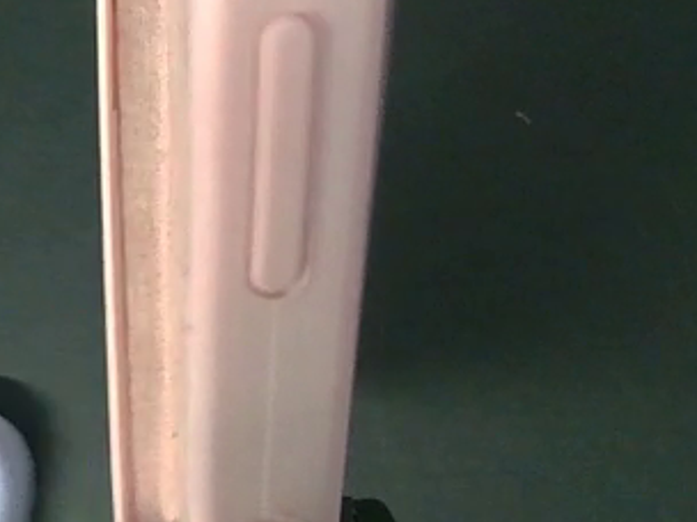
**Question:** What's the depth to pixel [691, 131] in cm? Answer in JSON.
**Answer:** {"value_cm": 16.9}

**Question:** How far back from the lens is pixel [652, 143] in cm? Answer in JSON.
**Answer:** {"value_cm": 17.0}

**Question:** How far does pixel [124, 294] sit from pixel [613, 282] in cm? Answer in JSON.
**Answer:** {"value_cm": 9.2}

